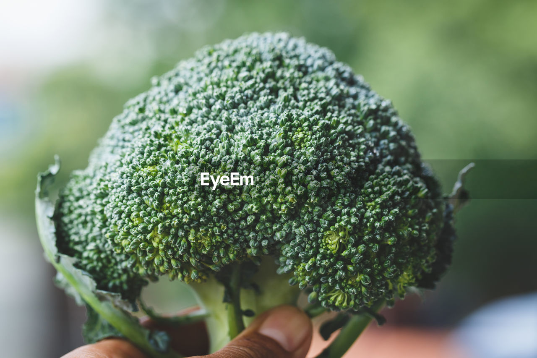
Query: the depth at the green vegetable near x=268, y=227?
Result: Close to 15.1cm.
